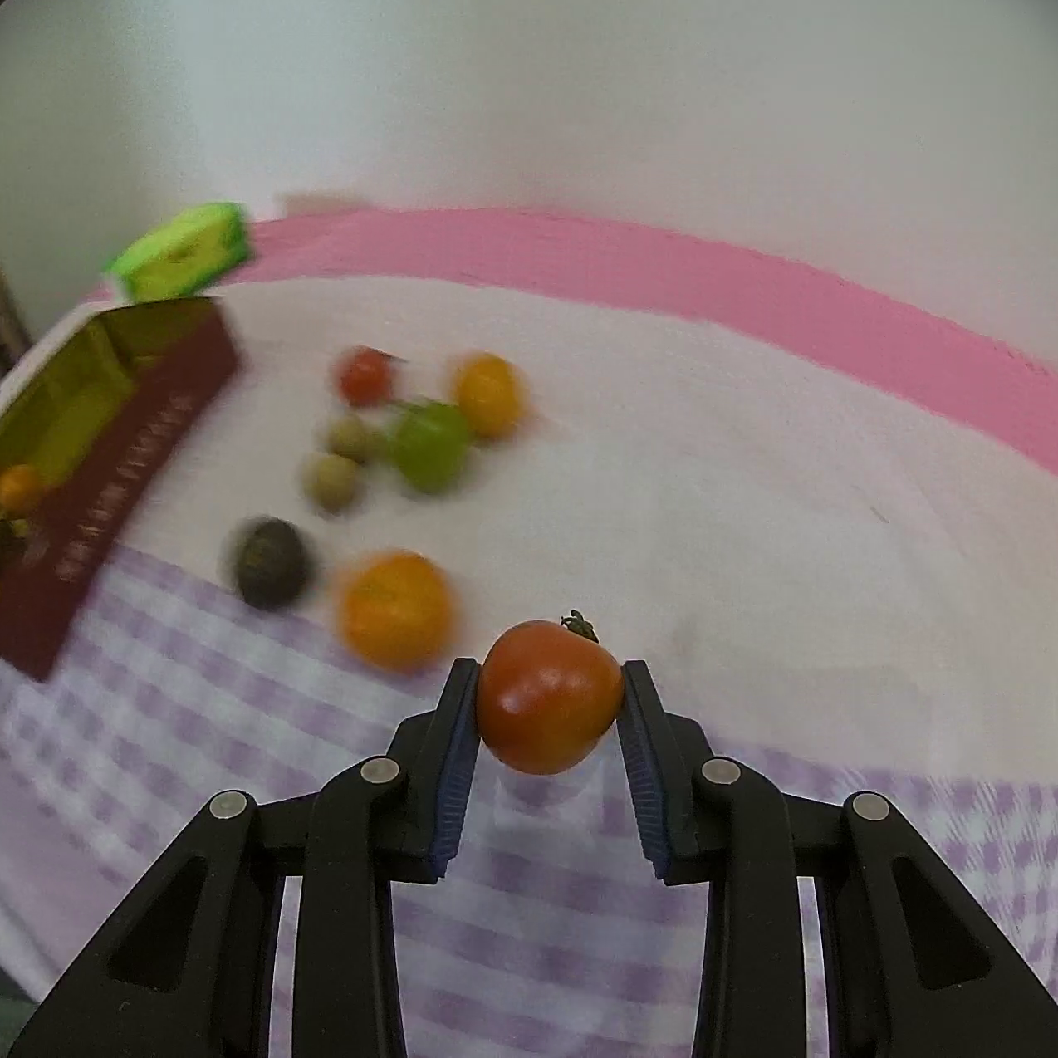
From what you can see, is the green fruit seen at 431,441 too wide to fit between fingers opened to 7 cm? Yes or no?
No.
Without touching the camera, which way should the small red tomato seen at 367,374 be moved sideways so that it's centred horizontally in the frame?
Right.
